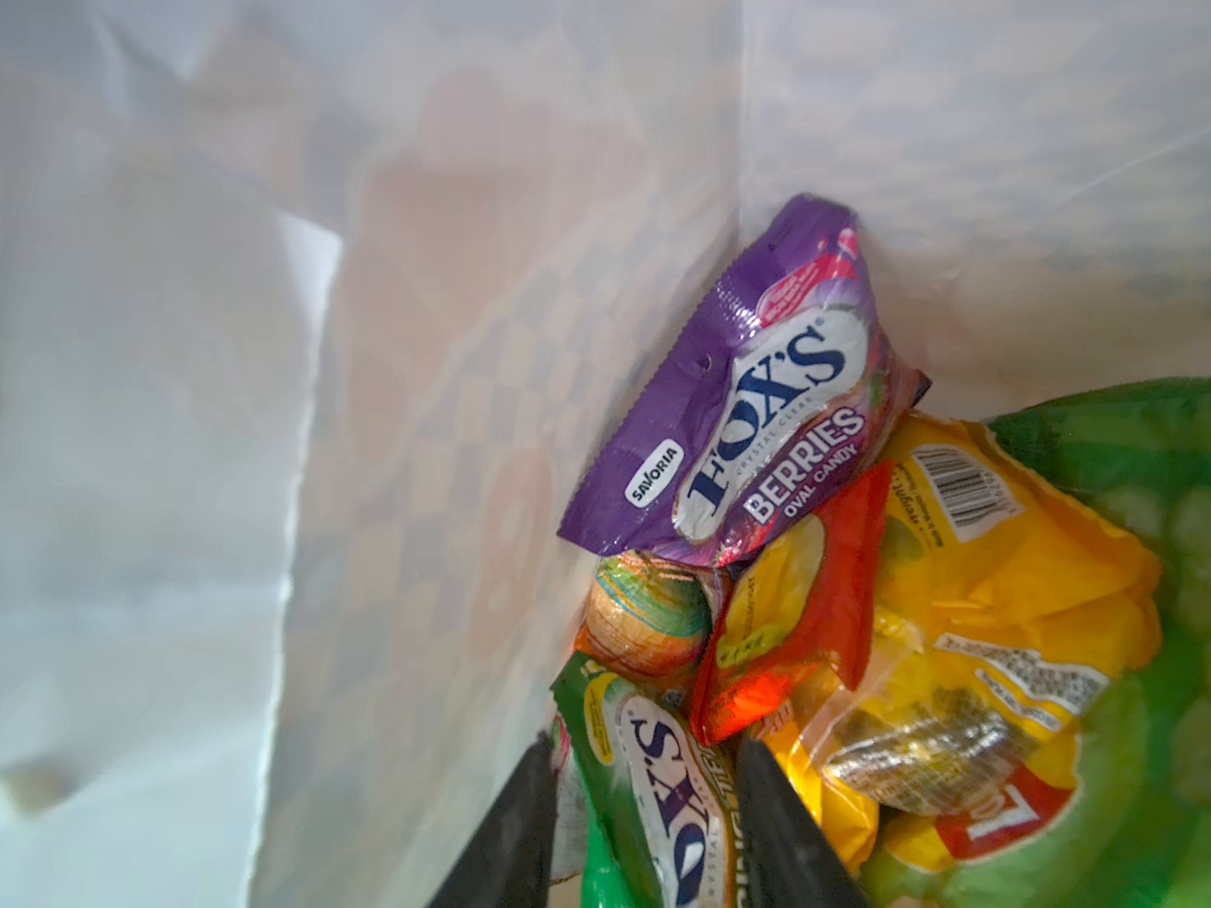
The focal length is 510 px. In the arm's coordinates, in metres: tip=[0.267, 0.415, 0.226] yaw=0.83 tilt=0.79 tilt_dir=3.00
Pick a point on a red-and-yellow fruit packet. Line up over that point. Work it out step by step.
Red-and-yellow fruit packet: at (797, 598)
Spot straight below the gripper: (776, 675)
Error right in the image ≈ 0.007 m
Error up in the image ≈ 0.024 m
Image right, in the arm's axes = (cos(yaw), sin(yaw)) = (cos(0.83), sin(0.83)) = (0.675, 0.738)
Image up, in the arm's axes = (-sin(yaw), cos(yaw)) = (-0.738, 0.675)
Move = error right × image right + error up × image up = 0.007 × (0.675, 0.738) + 0.024 × (-0.738, 0.675) = (-0.013, 0.021) m
Target = tip + move = (0.267, 0.415) + (-0.013, 0.021) = (0.254, 0.436) m
Length of the move = √((-0.013)² + 0.021²) = 0.025 m
Already lined up (within 0.02 m)? 0.025 ≥ 0.02, so no
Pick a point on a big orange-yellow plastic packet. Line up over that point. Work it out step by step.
Big orange-yellow plastic packet: at (1034, 614)
Spot straight below the gripper: (776, 675)
Error right in the image ≈ 0.077 m
Error up in the image ≈ 0.023 m
Image right, in the arm's axes = (cos(yaw), sin(yaw)) = (cos(0.83), sin(0.83)) = (0.675, 0.738)
Image up, in the arm's axes = (-sin(yaw), cos(yaw)) = (-0.738, 0.675)
Move = error right × image right + error up × image up = 0.077 × (0.675, 0.738) + 0.023 × (-0.738, 0.675) = (0.035, 0.072) m
Target = tip + move = (0.267, 0.415) + (0.035, 0.072) = (0.302, 0.487) m
Length of the move = √(0.035² + 0.072²) = 0.080 m
Already lined up (within 0.02 m)? 0.080 ≥ 0.02, so no
